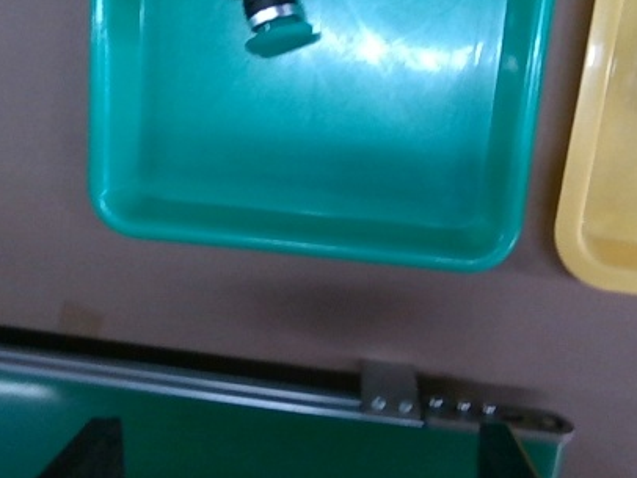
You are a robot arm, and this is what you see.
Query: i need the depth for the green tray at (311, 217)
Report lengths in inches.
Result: I'd say 14.7 inches.
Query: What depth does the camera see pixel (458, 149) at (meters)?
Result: Close to 0.355 meters.
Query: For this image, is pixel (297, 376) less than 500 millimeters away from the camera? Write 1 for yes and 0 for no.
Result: 1
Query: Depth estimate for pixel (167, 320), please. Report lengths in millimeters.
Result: 402 millimeters.
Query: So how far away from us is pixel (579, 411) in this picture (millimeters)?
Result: About 386 millimeters from the camera.
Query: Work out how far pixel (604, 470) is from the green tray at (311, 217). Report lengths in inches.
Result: About 10.1 inches apart.
